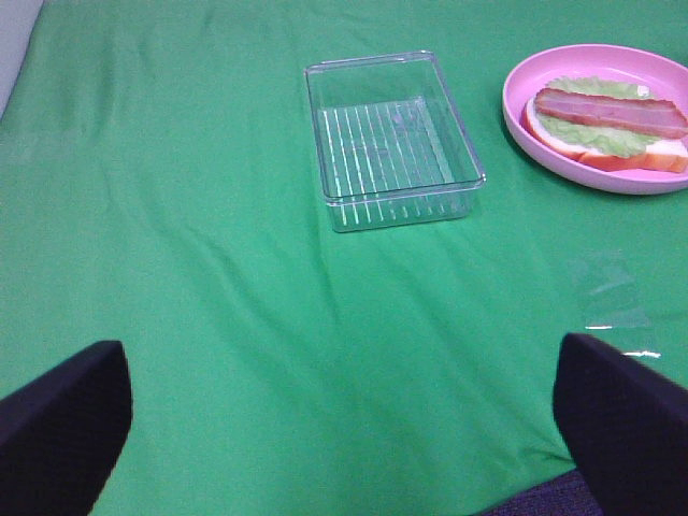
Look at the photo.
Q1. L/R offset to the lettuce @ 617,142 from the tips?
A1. Right: 25.2 cm.

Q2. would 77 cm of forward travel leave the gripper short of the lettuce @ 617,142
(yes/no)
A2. No.

